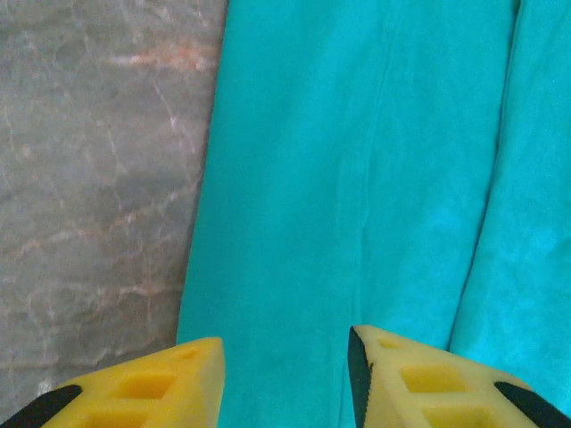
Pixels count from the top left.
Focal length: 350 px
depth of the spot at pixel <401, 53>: 0.155 m
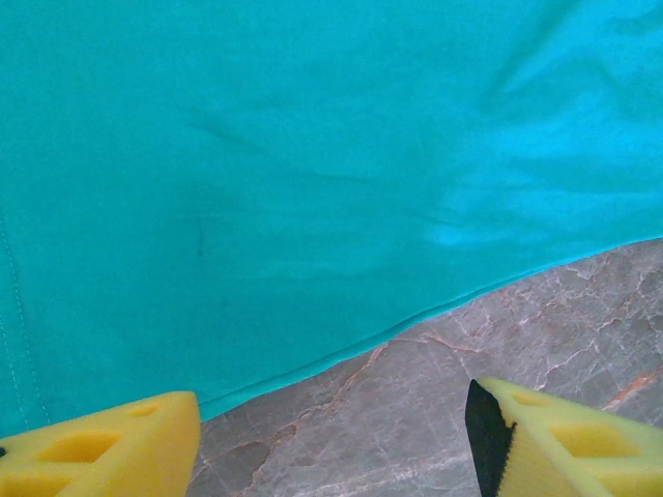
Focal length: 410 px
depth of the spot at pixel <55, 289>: 0.157 m
